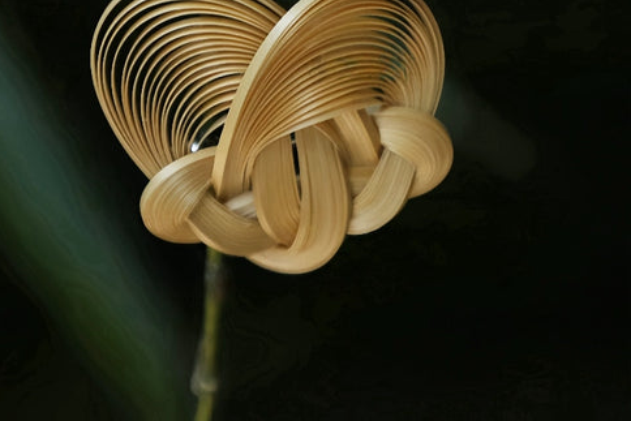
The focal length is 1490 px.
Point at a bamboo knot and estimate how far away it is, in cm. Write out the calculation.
Pixel: (274, 110)
Endpoints: (94, 84), (449, 138)
Size in the image = √((449 − 94)² + (138 − 84)²) = 359 px
Physical size ≈ 9.0 cm
Distance = focal length × physical size / size in the image = 1490 × 9.0 / 359 = 37.4 cm
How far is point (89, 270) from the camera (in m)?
0.430
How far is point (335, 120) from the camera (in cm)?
37.5
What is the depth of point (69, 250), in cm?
42.8
